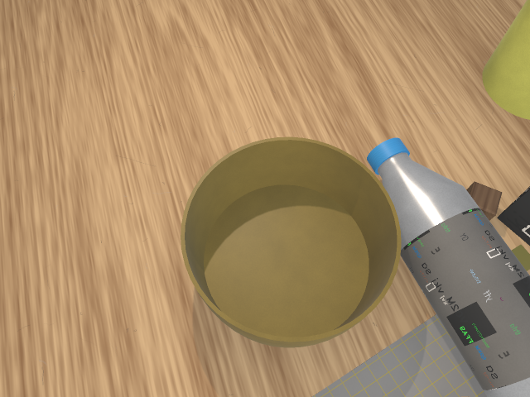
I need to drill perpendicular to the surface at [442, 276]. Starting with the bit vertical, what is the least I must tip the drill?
~55°.
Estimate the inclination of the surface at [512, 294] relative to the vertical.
~89°.
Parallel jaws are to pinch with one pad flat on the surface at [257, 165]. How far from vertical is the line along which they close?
~86°.
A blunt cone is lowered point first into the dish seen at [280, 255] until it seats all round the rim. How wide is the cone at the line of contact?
~137 mm.
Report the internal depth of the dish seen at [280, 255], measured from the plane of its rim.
~59 mm.
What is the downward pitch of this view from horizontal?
~63°.
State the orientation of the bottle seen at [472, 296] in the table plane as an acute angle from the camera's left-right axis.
~66°.
